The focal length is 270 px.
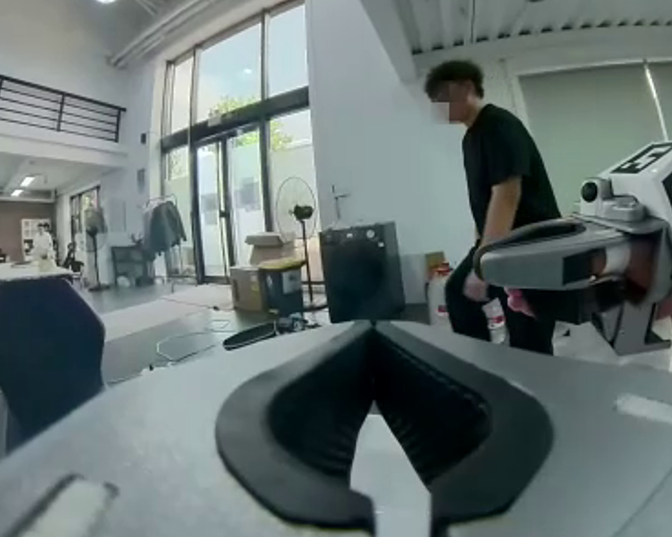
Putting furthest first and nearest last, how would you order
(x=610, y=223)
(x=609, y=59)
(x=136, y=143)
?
(x=136, y=143), (x=609, y=59), (x=610, y=223)

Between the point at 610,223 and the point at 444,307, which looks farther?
the point at 444,307

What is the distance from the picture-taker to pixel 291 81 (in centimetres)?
334.1

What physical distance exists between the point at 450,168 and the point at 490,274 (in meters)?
2.801

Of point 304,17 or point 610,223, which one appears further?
point 304,17

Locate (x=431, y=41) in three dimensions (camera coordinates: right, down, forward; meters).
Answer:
(0.957, -2.256, 2.035)

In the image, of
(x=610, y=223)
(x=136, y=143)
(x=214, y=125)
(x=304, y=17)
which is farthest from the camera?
(x=136, y=143)

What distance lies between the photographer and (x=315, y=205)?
3.456 metres

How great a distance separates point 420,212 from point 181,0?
5.450m

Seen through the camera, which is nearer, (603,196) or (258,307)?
(603,196)

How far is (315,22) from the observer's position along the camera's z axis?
106.27 inches

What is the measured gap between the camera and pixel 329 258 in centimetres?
246.3

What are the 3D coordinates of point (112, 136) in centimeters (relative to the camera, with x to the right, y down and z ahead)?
(-484.5, -242.6, 457.1)

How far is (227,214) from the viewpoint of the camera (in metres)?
4.199

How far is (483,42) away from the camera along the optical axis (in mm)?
1956

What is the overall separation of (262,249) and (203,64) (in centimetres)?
380.5

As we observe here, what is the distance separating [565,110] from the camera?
1962mm

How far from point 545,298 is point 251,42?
520.4 centimetres

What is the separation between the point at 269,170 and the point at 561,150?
12.212ft

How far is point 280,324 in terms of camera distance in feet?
7.326

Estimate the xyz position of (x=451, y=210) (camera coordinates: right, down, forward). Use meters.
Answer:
(1.206, -0.560, 2.664)

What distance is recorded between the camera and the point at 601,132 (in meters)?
1.861

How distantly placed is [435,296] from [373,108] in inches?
83.98
